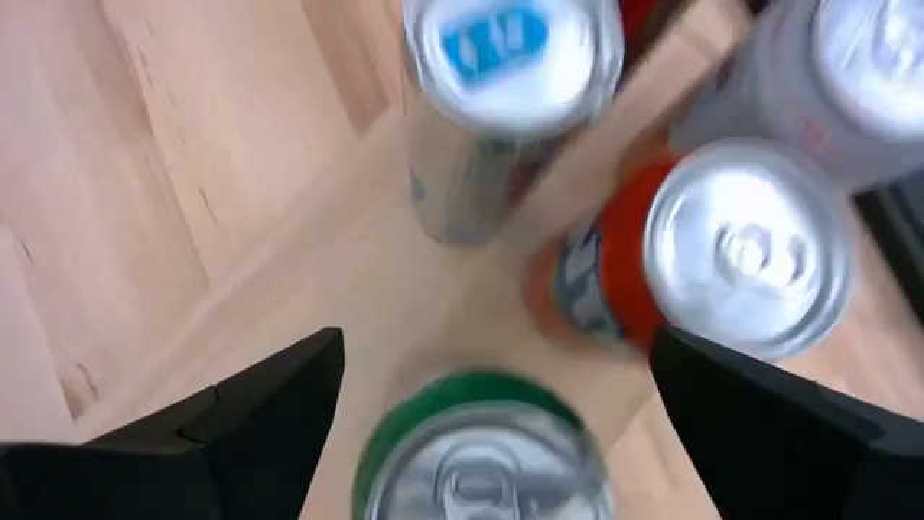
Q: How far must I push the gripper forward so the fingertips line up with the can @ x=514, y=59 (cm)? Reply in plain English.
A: 1.6 cm more.
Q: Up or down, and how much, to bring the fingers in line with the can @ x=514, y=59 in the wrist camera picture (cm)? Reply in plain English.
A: Moving 6.2 cm up aligns it.
